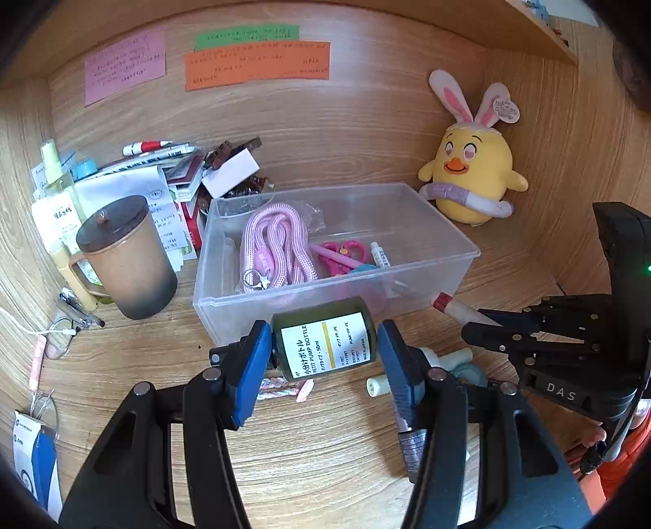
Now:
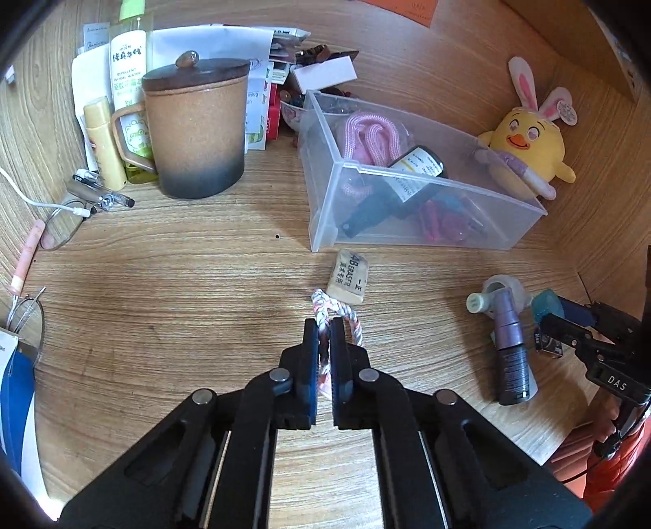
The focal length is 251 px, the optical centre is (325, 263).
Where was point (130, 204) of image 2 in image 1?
[102, 324]
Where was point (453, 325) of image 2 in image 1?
[357, 408]
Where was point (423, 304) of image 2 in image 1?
[322, 392]
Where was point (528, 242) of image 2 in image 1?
[481, 278]
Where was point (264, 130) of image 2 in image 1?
[190, 243]
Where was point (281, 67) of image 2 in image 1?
[184, 187]
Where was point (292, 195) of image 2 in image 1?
hidden
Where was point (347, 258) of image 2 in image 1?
hidden
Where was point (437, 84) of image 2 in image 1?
[356, 135]
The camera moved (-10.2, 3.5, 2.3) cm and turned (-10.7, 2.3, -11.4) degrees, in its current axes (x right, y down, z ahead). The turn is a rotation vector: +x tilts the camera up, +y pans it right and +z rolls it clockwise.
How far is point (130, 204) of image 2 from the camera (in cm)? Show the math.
In image 1: (102, 324)
Lens distortion: too large to triangulate
Estimated depth ≈ 17.5 cm
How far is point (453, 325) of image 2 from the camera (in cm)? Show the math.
In image 1: (357, 408)
Lens distortion: too large to triangulate
Estimated depth ≈ 17.2 cm
